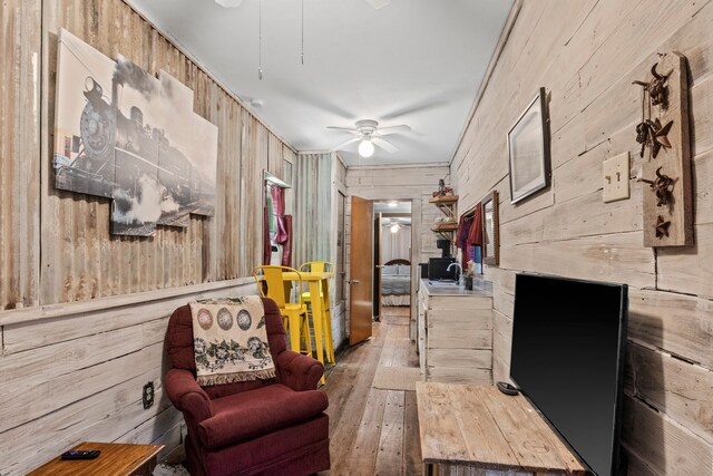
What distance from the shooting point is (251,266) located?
3.56m

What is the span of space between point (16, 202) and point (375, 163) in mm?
4579

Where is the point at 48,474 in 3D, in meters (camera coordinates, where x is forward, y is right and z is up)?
(1.41, -1.17, -0.90)

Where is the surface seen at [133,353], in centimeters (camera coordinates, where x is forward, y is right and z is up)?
(204, -123, -64)

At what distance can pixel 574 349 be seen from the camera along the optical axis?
1.09 metres

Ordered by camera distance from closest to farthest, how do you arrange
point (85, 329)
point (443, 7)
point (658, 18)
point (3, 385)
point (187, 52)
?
point (658, 18)
point (3, 385)
point (85, 329)
point (443, 7)
point (187, 52)

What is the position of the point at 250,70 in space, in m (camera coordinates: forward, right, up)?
(2.80, -0.80, 1.26)

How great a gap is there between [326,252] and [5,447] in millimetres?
3738

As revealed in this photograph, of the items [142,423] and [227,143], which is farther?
[227,143]

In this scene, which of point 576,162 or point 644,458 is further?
point 576,162

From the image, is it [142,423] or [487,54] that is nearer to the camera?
[142,423]

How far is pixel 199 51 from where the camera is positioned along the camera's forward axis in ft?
8.34

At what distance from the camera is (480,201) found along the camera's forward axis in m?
3.03

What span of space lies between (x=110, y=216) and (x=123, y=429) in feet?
3.69

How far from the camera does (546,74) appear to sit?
1628 millimetres

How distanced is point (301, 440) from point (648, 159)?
79.5 inches

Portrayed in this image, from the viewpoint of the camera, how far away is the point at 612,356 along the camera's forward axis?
912 millimetres

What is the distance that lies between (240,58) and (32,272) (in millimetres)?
1854

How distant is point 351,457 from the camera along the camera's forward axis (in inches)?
93.2

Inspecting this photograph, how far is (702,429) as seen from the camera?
74 centimetres

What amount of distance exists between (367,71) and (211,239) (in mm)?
1739

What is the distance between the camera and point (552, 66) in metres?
1.56

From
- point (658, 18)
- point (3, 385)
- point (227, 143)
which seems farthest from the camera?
point (227, 143)
